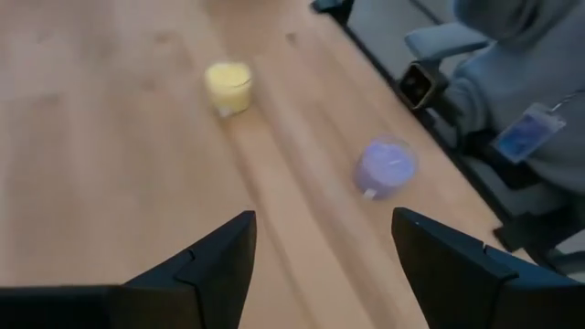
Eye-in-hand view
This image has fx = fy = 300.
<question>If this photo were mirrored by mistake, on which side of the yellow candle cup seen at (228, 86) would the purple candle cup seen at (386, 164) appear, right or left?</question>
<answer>Left</answer>
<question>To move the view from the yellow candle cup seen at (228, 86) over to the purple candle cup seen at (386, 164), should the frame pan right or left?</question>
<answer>Right</answer>
